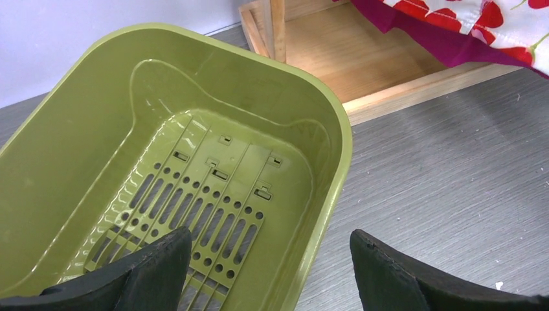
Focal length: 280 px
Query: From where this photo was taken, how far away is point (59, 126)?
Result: Roughly 25.8 centimetres.
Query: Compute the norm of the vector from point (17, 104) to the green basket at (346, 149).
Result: Roughly 51.1 centimetres.
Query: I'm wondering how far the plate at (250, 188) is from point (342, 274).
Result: This photo doesn't show any plate.
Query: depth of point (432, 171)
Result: Roughly 35.7 centimetres.
